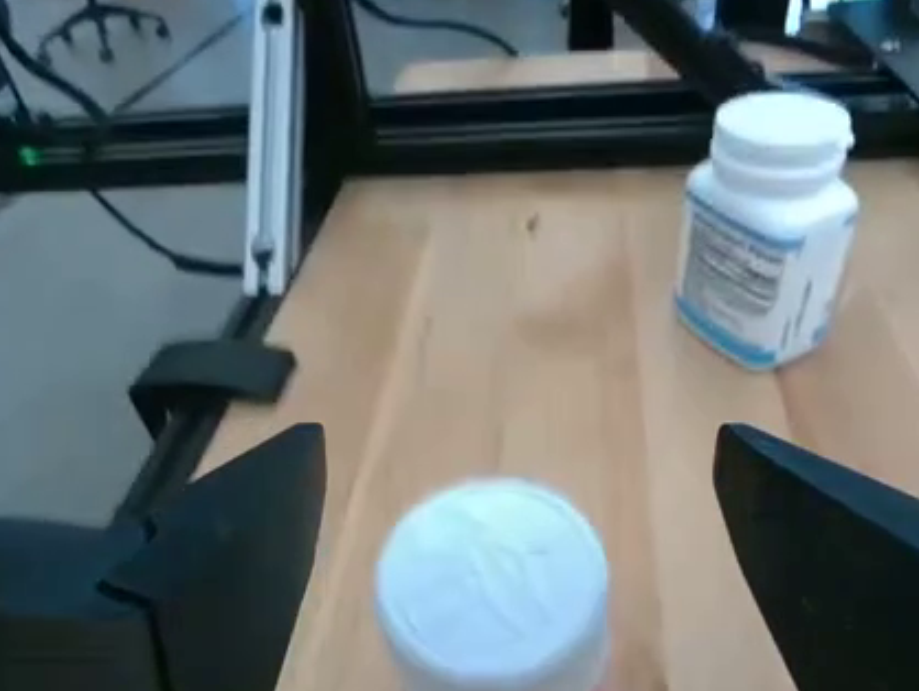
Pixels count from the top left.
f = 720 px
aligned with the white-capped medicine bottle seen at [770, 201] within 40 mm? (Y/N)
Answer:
N
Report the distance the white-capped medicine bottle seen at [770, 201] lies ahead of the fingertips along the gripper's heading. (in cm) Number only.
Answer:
12.1
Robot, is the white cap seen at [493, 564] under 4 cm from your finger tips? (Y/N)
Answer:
Y
